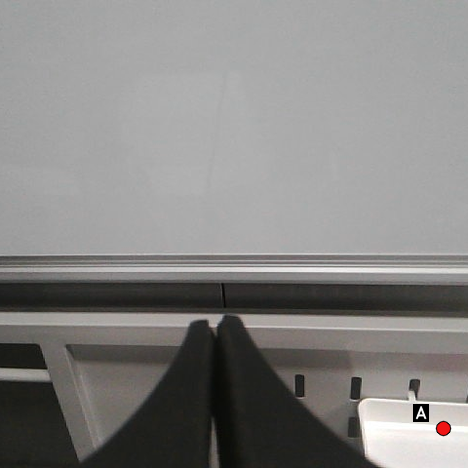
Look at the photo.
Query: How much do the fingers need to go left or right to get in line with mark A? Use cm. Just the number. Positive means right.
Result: +16.2
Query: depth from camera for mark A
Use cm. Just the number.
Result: 34.3
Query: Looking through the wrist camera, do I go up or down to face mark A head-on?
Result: down
